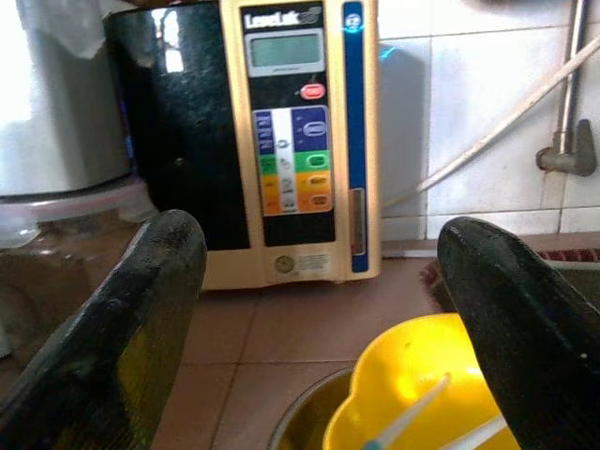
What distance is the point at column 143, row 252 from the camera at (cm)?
7.8
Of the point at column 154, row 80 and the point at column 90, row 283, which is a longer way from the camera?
point at column 154, row 80
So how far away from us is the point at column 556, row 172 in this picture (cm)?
52.5
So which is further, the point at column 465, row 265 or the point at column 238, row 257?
point at column 238, row 257
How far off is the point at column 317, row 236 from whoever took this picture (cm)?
38.1
